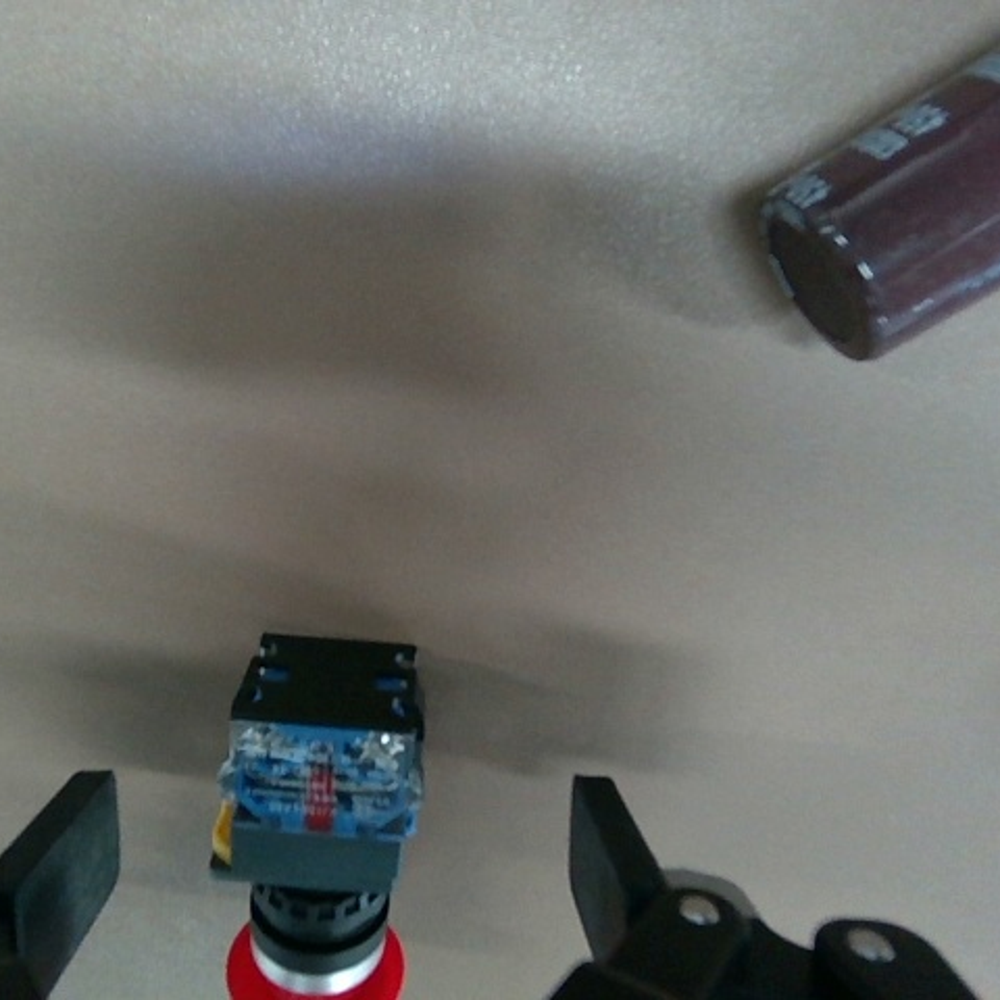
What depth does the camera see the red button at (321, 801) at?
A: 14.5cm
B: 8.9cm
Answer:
A
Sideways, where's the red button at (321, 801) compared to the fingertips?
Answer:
Left 0.4cm.
